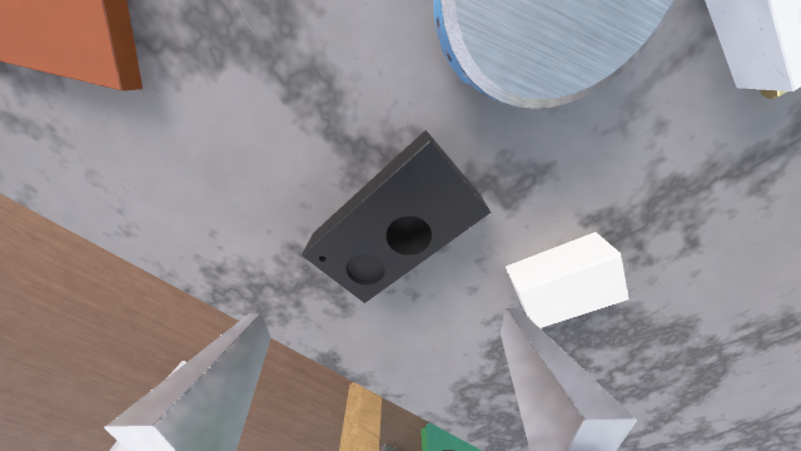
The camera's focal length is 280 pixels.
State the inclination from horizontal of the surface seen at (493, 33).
About 0°.
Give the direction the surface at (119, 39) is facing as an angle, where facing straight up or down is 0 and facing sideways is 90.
About 90°.
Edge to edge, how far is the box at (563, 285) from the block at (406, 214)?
About 57 millimeters.
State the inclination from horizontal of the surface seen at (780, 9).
About 1°.
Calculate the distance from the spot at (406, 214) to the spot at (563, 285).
About 108 millimeters.
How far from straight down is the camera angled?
About 29°.
